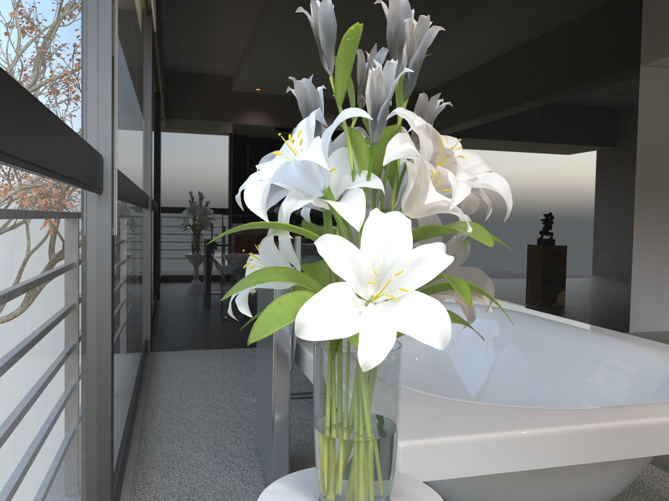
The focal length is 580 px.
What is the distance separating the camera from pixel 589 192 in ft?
16.1

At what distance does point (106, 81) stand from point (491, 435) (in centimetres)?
119

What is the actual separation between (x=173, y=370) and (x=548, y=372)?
7.19 feet

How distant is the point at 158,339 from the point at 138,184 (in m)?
1.07

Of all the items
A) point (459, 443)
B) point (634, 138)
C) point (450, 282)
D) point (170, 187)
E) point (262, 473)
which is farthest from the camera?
point (634, 138)

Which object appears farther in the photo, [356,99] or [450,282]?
[356,99]

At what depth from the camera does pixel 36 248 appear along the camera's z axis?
544cm

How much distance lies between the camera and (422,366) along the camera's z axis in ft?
9.70

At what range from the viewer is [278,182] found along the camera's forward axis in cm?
75

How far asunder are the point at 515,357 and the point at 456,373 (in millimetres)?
345

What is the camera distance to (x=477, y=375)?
2.81m

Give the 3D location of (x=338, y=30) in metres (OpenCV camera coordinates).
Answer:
(0.03, -1.58, 4.25)

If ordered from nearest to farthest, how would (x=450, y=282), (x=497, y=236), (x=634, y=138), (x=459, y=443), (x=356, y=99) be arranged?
(x=450, y=282), (x=459, y=443), (x=356, y=99), (x=497, y=236), (x=634, y=138)

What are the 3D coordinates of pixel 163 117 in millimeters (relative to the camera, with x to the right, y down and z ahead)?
(-1171, -868, 3955)

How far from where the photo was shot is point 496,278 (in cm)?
470

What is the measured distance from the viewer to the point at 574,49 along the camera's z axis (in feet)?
15.7

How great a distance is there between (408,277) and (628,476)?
1.25 metres

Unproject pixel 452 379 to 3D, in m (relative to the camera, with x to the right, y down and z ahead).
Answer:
(0.59, 0.67, 2.88)

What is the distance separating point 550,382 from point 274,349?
1.21 m

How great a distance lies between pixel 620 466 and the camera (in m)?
1.55

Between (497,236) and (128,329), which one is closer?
(128,329)

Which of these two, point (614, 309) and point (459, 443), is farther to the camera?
point (614, 309)

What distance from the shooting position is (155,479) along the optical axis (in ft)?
6.78
